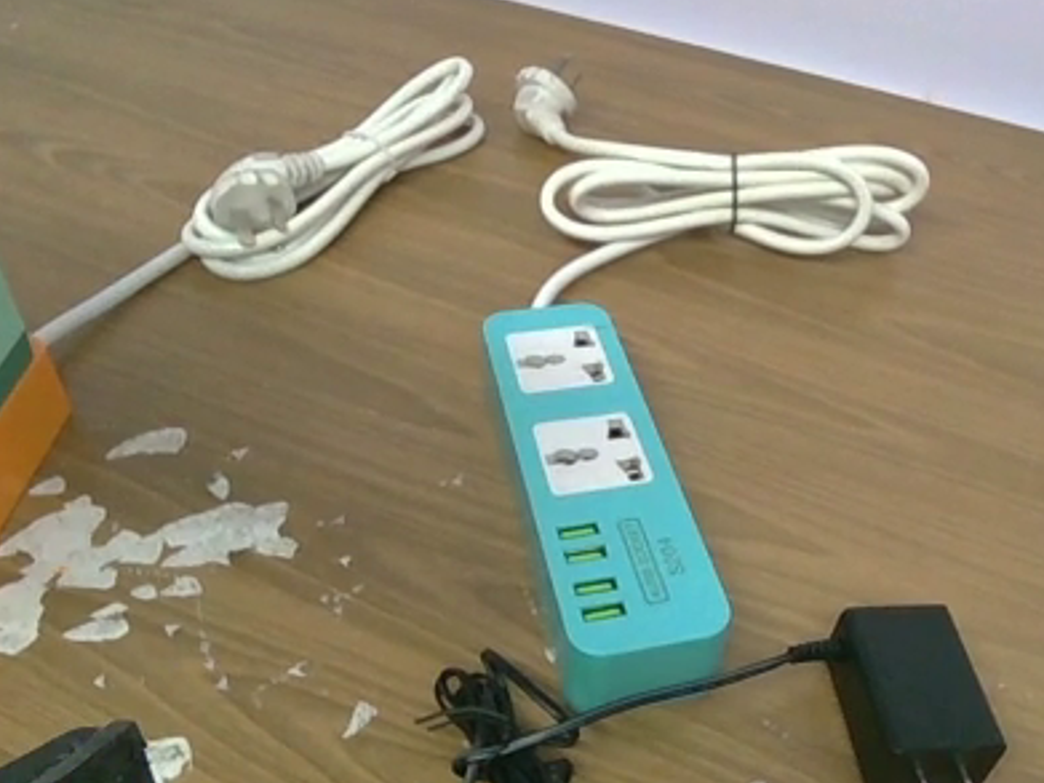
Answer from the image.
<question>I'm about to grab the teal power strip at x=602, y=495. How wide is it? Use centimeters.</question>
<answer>4.9</answer>
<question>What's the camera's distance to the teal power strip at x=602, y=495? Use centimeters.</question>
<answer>33.1</answer>
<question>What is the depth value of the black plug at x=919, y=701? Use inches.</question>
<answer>11.4</answer>
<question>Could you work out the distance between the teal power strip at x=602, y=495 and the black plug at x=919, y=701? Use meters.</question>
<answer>0.113</answer>
